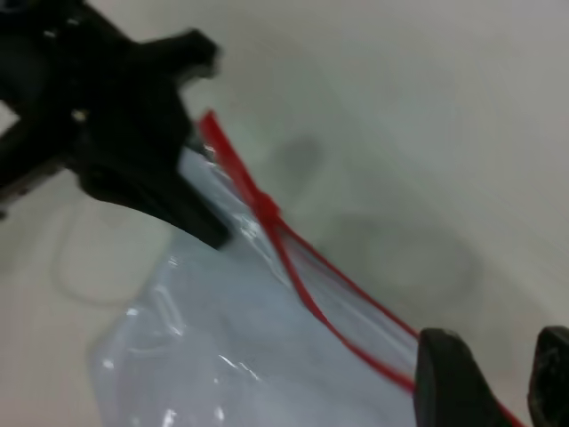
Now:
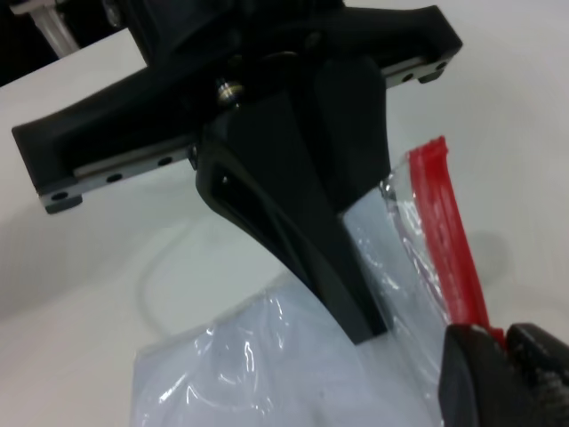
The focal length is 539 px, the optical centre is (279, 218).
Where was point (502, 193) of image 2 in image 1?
[307, 122]
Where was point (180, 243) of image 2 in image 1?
[73, 224]
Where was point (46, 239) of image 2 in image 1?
out of view
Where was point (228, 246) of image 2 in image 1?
[113, 217]
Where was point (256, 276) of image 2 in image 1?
[140, 233]
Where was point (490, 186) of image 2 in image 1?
[298, 119]
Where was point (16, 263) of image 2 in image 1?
out of view
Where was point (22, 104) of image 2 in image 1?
out of view
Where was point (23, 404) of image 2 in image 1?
out of view
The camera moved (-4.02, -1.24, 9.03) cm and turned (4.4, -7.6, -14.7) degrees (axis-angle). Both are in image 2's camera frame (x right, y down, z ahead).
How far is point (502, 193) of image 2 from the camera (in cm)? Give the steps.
In image 1: (307, 122)
Lens distortion: small
Corrected for the turn = (307, 122) rotated by (-4.4, 7.6, 14.7) degrees = (397, 182)
Shift in x = 397 - 502 = -105 px
Pixels from centre = 397 - 279 = 118 px
Depth = (focal length · move right - pixels from centre · move ahead) / shift = (539 · (-4.02) - 118 · 9.03) / (-105) = (-2166.78 - 1065.54) / (-105) = -3232.32 / (-105) = 30.8 cm
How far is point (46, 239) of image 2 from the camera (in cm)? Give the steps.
In image 1: out of view, so can't triangulate
Estimated depth ≈ 40.5 cm
